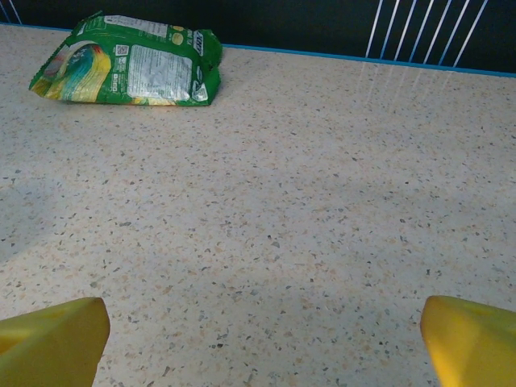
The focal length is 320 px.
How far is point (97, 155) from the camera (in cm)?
25.6
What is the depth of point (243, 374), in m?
0.152
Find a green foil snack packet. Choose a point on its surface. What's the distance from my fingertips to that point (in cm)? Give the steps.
Where the fingertips would meet: at (263, 314), depth ≈ 9.3 cm
Green foil snack packet: at (129, 70), depth ≈ 29.4 cm
Ahead = object depth - fingertip depth = 29.4 - 9.3 = 20.1 cm
Right of the fingertips ≈ -12.3 cm
Down from the fingertips ≈ -15.3 cm
Distance = sqrt(ahead^2 + right^2 + down^2) = sqrt(20.1^2 + (-12.3)^2 + (-15.3)^2) = 28.1 cm
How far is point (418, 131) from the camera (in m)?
0.288
